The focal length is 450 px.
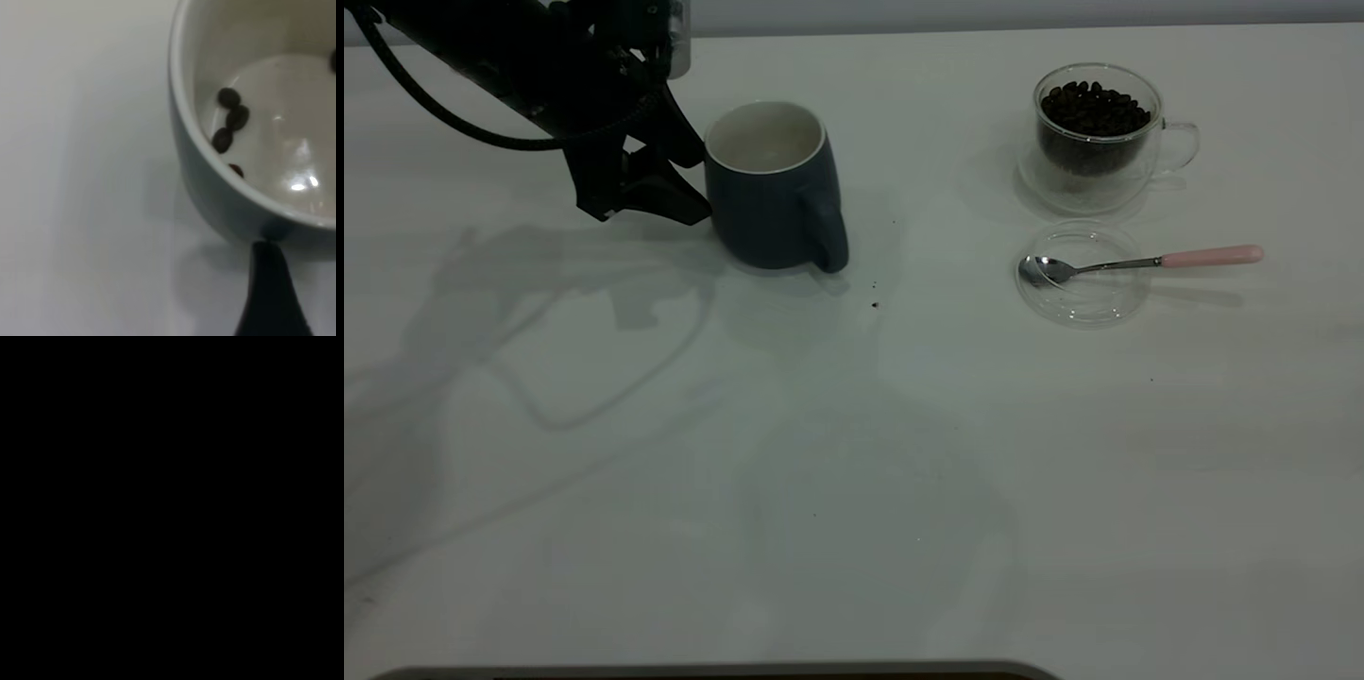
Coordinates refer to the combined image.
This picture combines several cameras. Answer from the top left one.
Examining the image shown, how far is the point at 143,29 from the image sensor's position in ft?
0.748

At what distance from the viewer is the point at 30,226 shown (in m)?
0.215

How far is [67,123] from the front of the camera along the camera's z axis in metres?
0.223

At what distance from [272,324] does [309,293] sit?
0.326 feet

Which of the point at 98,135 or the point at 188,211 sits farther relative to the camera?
the point at 98,135

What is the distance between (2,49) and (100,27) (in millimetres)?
53

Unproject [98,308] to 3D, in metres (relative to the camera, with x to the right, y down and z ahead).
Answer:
(-0.030, 0.062, 0.200)

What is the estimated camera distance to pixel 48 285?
20.7cm

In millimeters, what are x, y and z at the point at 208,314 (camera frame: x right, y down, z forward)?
(17, 61, 185)

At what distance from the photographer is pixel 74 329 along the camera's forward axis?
0.200 metres

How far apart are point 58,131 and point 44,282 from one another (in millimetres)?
72

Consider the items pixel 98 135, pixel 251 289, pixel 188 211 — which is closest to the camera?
pixel 251 289

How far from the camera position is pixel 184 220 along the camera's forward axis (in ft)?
0.641

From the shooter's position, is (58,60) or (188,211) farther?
(58,60)

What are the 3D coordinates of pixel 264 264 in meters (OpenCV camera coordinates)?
(0.023, 0.023, 0.107)

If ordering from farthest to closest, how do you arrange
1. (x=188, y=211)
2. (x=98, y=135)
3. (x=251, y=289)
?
(x=98, y=135), (x=188, y=211), (x=251, y=289)

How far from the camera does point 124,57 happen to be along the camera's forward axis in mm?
225

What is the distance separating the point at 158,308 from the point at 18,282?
68 mm

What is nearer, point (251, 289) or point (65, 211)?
point (251, 289)

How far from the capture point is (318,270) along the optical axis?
17.8 cm

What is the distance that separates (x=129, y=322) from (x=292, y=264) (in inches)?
2.94

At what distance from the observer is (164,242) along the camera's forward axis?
195 mm
